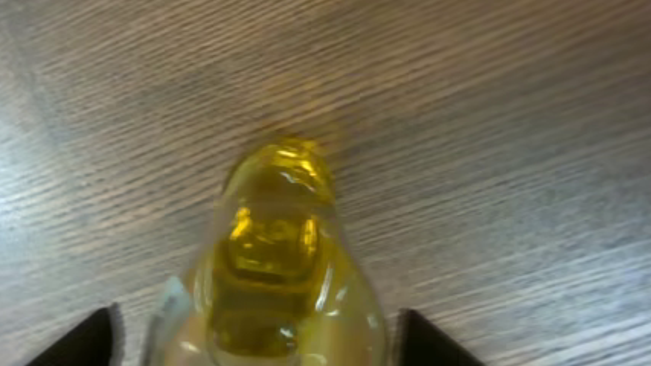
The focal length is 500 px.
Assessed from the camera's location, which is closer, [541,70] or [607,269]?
[541,70]

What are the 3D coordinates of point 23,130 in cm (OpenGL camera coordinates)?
(-12.8, 2.2, -19.4)

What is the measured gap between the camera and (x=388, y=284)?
0.221m

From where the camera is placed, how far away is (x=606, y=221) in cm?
22.3

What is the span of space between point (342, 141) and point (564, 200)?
9.5 centimetres

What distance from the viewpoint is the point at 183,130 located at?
199 mm

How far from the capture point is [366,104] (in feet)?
0.668

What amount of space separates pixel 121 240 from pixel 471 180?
0.151 meters

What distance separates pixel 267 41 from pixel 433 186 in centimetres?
9.1

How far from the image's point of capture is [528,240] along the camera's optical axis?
0.728ft

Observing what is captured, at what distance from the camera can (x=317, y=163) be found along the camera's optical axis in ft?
0.673

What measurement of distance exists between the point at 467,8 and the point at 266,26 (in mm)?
79

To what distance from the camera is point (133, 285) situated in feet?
0.698

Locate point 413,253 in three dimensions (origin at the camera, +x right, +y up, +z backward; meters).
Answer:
(0.036, -0.030, -0.219)

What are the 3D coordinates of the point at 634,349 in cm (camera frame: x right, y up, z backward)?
(13.2, -7.1, -23.7)

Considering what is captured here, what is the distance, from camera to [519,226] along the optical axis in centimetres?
22.0

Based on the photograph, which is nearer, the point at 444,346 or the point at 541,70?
the point at 444,346

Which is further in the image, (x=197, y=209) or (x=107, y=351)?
(x=197, y=209)

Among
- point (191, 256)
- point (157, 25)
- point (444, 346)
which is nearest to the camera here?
point (444, 346)

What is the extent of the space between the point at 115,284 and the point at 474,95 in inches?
6.80

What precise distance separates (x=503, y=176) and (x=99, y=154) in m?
0.169

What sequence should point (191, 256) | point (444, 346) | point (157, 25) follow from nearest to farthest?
point (444, 346)
point (157, 25)
point (191, 256)

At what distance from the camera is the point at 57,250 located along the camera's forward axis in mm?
206
